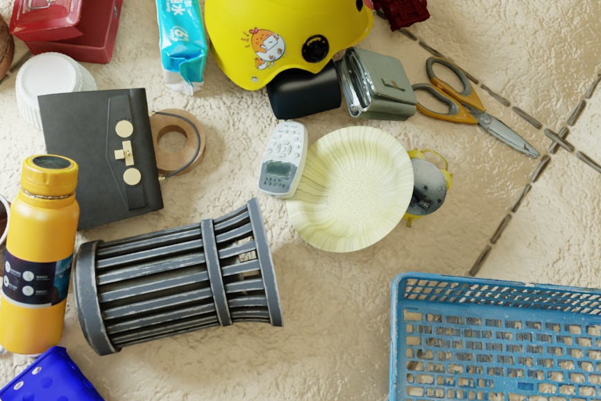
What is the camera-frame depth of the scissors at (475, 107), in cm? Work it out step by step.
Opposite edges: (414, 89), (537, 151)
Actual span across the view ≈ 21.1 cm
Span in pixels = √((537 - 414)² + (151 - 89)²) = 138 px
Focal length ≈ 640 px
Depth = focal length · actual span / span in pixels = 640 · 21.1 / 138 = 97.9 cm
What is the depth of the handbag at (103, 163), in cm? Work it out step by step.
Opposite edges: (88, 91), (116, 221)
Actual span across the view ≈ 17.8 cm
Span in pixels = √((116 - 88)² + (221 - 91)²) = 133 px
Depth = focal length · actual span / span in pixels = 640 · 17.8 / 133 = 85.7 cm
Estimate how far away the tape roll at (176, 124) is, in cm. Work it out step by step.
Opposite edges: (177, 108), (177, 175)
Actual span across the view ≈ 9.5 cm
Span in pixels = 175 - 108 = 67 px
Depth = focal length · actual span / span in pixels = 640 · 9.5 / 67 = 90.7 cm
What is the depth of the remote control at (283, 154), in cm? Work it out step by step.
Opposite edges: (293, 120), (273, 197)
Actual span across the view ≈ 11.2 cm
Span in pixels = √((293 - 273)² + (197 - 120)²) = 80 px
Depth = focal length · actual span / span in pixels = 640 · 11.2 / 80 = 89.6 cm
